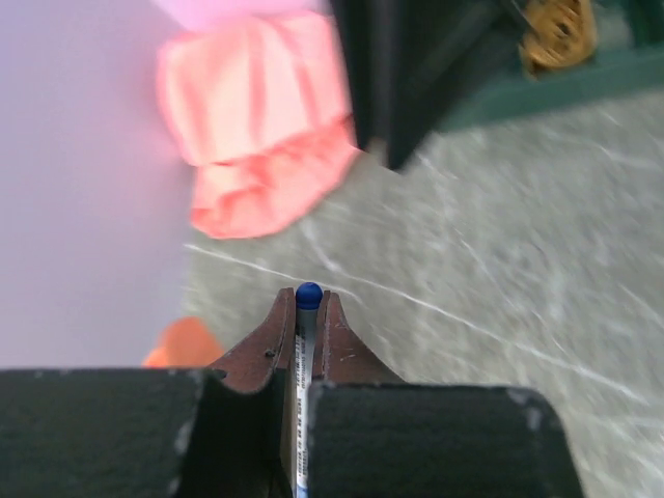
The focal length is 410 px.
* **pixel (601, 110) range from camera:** 0.430 meters
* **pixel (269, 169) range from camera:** 0.601 meters
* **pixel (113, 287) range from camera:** 0.554 meters
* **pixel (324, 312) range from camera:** 0.121 meters
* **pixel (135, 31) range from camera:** 0.594 meters
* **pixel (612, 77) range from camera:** 0.387 meters
